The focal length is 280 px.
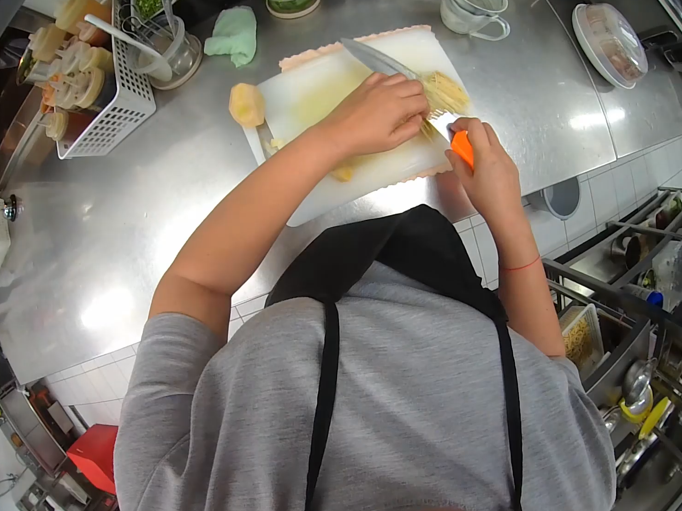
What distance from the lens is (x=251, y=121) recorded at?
31.6 cm

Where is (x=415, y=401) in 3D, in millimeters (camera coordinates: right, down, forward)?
(41, 80, 138)

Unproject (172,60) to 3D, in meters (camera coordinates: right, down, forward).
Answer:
(-0.252, -0.294, 0.292)

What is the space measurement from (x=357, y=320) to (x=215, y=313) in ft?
0.401

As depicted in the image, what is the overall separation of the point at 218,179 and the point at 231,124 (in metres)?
0.084

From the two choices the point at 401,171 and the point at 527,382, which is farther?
the point at 401,171

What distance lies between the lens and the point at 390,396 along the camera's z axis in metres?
0.141

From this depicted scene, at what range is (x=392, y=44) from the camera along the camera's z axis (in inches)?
12.82

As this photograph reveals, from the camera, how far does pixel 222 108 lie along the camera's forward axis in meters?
0.356

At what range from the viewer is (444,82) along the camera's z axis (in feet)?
1.044

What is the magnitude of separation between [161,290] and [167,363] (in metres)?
0.080

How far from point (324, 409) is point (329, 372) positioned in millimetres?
22

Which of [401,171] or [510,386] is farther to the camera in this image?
[401,171]

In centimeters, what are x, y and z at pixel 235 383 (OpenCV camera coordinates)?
(-5.8, 7.0, 13.7)

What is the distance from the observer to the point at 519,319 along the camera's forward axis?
0.838ft

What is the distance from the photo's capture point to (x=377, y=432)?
12.6cm

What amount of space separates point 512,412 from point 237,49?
500mm

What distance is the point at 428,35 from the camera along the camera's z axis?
321mm

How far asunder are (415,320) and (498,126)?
1.148 feet

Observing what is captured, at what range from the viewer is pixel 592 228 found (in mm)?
1206
